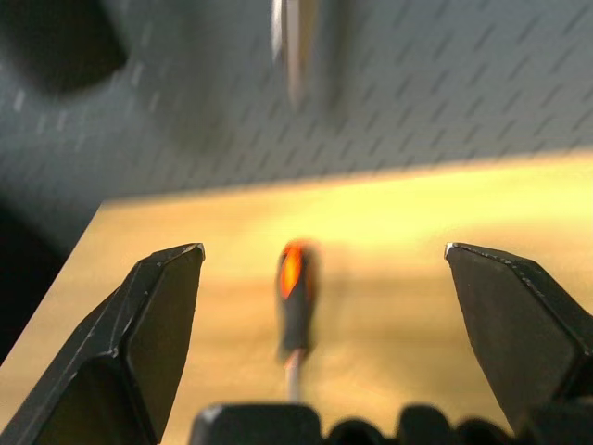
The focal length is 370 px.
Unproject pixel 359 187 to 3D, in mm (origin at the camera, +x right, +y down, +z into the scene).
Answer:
(56, -32, 325)

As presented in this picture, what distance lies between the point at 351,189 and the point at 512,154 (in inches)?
5.20

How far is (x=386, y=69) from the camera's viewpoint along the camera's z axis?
0.828 feet

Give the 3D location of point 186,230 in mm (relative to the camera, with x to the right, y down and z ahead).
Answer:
(-108, 6, 360)

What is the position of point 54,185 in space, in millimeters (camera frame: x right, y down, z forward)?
(-283, -44, 421)

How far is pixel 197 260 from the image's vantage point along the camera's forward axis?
10.1cm

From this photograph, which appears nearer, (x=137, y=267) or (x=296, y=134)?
(x=137, y=267)

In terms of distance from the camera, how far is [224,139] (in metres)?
0.33

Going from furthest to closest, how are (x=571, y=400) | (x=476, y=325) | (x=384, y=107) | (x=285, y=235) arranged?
(x=285, y=235) → (x=384, y=107) → (x=476, y=325) → (x=571, y=400)

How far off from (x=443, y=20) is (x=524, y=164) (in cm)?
13.6

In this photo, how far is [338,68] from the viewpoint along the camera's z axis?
25.7cm

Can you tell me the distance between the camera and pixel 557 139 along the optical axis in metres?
0.27

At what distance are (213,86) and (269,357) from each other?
20.9cm

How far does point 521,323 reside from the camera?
0.07m

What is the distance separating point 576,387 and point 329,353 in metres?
0.19

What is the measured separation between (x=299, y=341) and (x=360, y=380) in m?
0.05

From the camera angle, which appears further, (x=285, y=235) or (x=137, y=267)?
(x=285, y=235)

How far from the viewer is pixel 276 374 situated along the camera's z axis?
24.1cm

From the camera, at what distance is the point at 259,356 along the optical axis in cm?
25.2

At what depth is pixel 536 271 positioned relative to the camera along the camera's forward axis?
3.00 inches

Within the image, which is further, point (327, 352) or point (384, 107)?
point (384, 107)

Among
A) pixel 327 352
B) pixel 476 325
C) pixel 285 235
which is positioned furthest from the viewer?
pixel 285 235

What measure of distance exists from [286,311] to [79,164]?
288 millimetres
